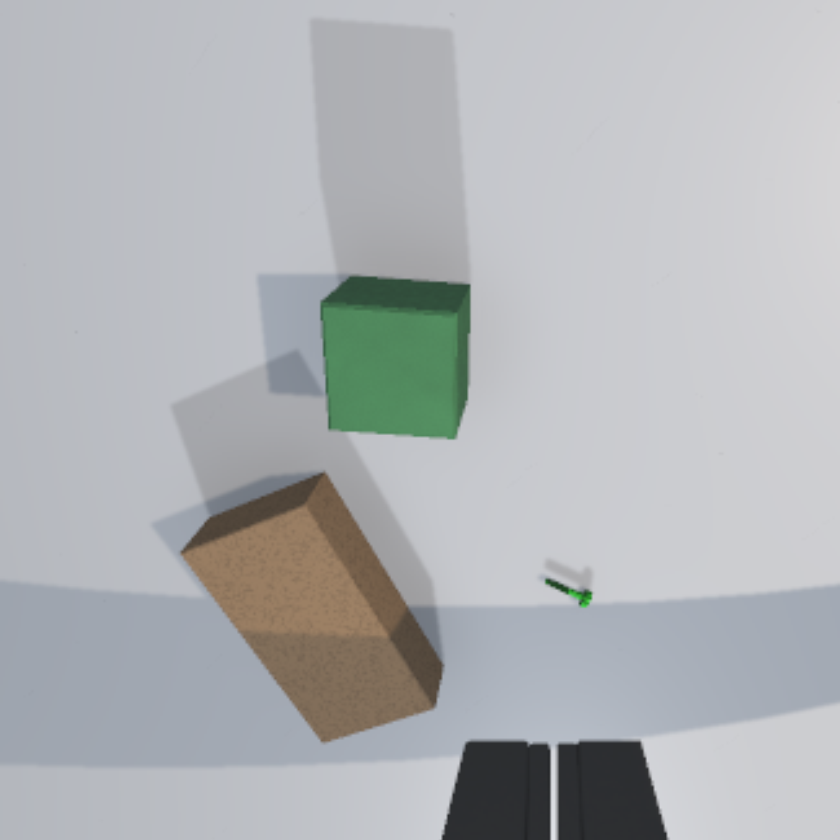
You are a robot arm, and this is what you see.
Check whether the bolt sits less than 500 mm away from the jaw tips.
(A) Yes (B) No
A
How far must I push the gripper forward so the fingertips line up with the cube at x=396, y=355?
(A) 154 mm (B) 232 mm
B
For a straight-on approach to point x=239, y=45, what lateral and vertical repositioning does the gripper need first?
(A) 120 mm left, 80 mm up (B) 120 mm right, 80 mm down (C) 120 mm left, 80 mm down (D) 120 mm right, 80 mm up
A
What is the fingertip distance to the box at x=319, y=608?
(A) 79 mm (B) 158 mm (C) 315 mm
C
how far point x=717, y=691 from gripper fingers
(A) 708 mm (B) 383 mm
B
